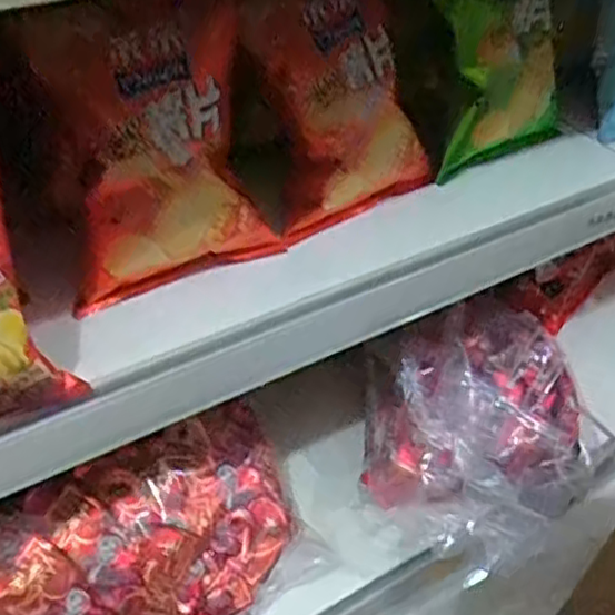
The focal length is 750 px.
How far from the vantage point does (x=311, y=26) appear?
56.5 centimetres

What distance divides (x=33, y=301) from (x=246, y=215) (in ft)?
0.578

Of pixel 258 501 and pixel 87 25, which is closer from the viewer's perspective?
pixel 87 25

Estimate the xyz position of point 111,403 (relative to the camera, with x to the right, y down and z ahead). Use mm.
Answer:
(-140, 69, 540)

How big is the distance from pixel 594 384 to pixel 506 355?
390 millimetres

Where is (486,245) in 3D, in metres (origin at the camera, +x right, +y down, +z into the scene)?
(0.155, -0.054, 0.647)

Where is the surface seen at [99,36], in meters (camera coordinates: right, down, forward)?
(-0.130, -0.170, 0.478)

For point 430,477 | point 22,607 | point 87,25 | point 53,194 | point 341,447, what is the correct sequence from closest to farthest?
point 87,25, point 53,194, point 22,607, point 430,477, point 341,447

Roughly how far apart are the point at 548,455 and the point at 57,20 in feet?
1.980

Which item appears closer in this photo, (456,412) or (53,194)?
(53,194)

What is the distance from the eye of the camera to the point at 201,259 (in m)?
0.573

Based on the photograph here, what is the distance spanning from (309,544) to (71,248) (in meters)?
0.417

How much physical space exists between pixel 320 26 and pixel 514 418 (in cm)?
44.4

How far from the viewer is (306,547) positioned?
78.5 centimetres

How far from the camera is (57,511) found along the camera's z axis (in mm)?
623

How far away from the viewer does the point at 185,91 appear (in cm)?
51.0

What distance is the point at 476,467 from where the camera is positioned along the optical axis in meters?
0.656

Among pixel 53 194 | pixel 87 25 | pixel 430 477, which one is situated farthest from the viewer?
pixel 430 477

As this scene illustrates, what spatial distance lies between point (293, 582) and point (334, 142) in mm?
444

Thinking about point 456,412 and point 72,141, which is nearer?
point 72,141

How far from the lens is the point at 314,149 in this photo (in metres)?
0.600

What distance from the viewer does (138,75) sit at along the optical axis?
49.3 centimetres

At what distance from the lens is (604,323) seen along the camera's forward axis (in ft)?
3.569
